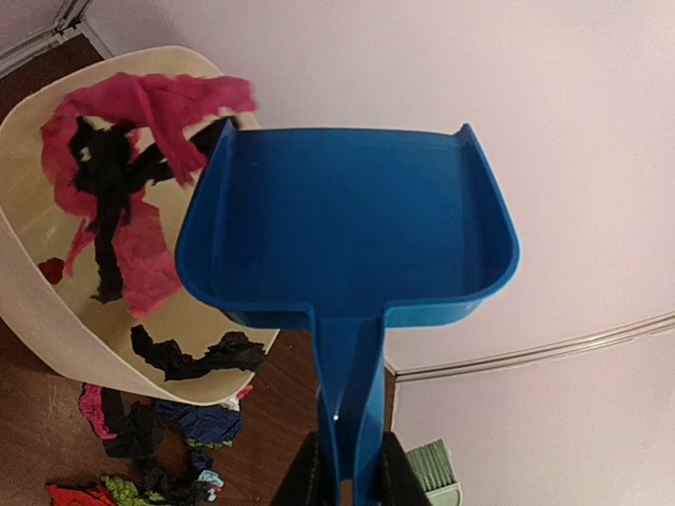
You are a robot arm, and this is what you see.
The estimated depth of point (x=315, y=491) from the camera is 2.5in.
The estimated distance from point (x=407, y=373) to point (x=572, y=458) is 21.7in.
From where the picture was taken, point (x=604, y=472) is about 22.6in away.
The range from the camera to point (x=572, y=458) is 25.5in.
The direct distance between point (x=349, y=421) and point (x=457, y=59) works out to 18.2in.
